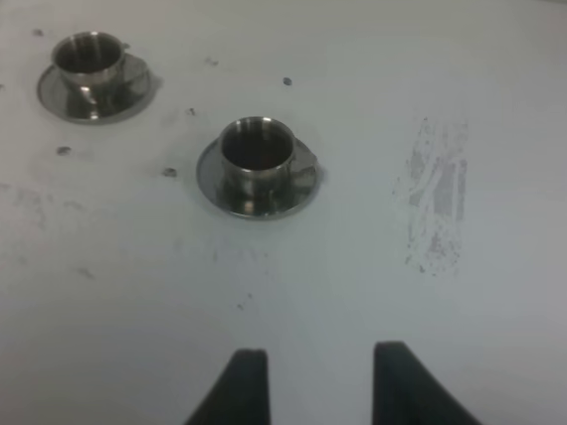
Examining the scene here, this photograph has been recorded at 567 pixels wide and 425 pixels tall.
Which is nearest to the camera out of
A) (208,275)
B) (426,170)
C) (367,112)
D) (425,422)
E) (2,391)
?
(425,422)

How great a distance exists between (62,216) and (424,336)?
0.897 feet

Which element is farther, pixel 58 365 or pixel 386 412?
pixel 58 365

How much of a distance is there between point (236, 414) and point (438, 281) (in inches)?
13.82

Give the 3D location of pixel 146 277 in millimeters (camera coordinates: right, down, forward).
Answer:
(-95, 45, 417)

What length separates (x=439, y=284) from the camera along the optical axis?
41.9 cm

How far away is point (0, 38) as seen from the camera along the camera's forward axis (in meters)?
0.585

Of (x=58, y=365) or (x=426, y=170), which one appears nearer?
(x=58, y=365)

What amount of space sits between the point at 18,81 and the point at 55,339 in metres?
0.270

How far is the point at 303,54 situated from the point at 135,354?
0.338m

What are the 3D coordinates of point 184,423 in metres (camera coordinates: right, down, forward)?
(-0.058, 0.124, 0.352)

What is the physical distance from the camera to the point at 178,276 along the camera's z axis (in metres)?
0.418

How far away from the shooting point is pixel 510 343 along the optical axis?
1.283ft

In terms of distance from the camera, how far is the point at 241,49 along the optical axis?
588 millimetres

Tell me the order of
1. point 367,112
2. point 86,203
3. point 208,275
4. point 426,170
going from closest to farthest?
1. point 208,275
2. point 86,203
3. point 426,170
4. point 367,112

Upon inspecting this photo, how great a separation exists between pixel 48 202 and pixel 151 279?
0.362 feet

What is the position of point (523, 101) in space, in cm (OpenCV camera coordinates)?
(21.8, -10.1, 54.8)

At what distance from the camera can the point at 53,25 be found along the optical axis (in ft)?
1.971

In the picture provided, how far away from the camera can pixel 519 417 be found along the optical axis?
35.9 cm

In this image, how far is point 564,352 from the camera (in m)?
0.387

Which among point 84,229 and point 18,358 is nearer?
point 18,358

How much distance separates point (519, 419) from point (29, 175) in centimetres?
39.0

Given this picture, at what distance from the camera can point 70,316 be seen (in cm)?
39.6
